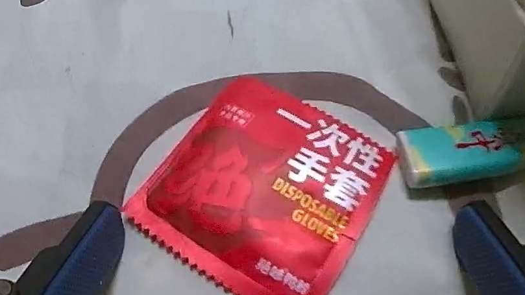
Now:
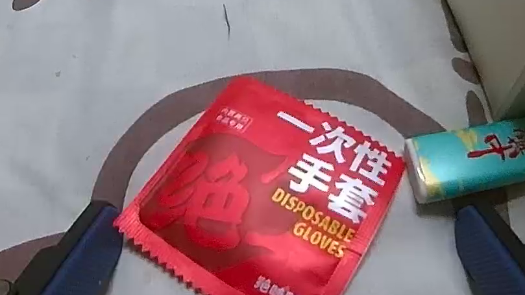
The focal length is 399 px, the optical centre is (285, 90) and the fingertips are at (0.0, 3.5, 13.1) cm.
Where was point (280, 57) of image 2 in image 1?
[279, 60]
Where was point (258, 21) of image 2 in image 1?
[259, 26]
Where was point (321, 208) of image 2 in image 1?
[317, 196]
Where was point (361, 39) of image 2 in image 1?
[355, 45]
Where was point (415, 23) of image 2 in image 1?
[405, 30]
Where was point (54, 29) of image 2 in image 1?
[62, 26]
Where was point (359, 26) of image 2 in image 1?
[353, 33]
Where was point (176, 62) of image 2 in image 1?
[179, 62]
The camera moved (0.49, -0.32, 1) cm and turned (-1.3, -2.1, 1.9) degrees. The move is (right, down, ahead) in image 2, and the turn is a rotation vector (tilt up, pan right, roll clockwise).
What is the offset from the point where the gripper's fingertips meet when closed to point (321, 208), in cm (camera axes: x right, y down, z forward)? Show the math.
Match in image 1: (317, 196)
Lens distortion: small
Corrected for the turn = (317, 196) rotated by (1.3, 2.1, -1.9) degrees = (335, 185)
Disparity in y = 185 - 208 = -23 px
Pixels from centre = 185 - 90 = 95 px
Depth = (focal length × move down - pixels from centre × move ahead) / disparity = (399 × (-0.32) - 95 × 1) / (-23) = (-127.68 - 95) / (-23) = -222.68 / (-23) = 9.7 cm
Right of the camera = (x - centre x) × depth / focal length = (321 - 285) × 9.7 / 399 = 0.9 cm
Down from the camera = (y - centre y) × depth / focal length = (208 - 90) × 9.7 / 399 = 2.9 cm
From the fingertips = (right, down, depth) - fingertips = (0.9, 2.9, 9.7) - (0.0, 3.5, 13.1) = (0.9, -0.6, -3.4) cm
Is that point where the fingertips would close? maybe
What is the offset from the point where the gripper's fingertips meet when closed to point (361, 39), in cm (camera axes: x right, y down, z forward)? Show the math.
Match in image 1: (355, 45)
Lens distortion: small
Corrected for the turn = (355, 45) rotated by (1.3, 2.1, -1.9) degrees = (369, 33)
Disparity in x = 369 - 361 = 8 px, too small to triangulate
Depth ≈ 14.0 cm
Right of the camera = (x - centre x) × depth / focal length = (361 - 285) × 14.0 / 399 = 2.7 cm
Down from the camera = (y - centre y) × depth / focal length = (39 - 90) × 14.0 / 399 = -1.8 cm
From the fingertips = (right, down, depth) - fingertips = (2.7, -1.8, 14.0) - (0.0, 3.5, 13.1) = (2.7, -5.3, 0.9) cm
Is that point where the fingertips would close? no
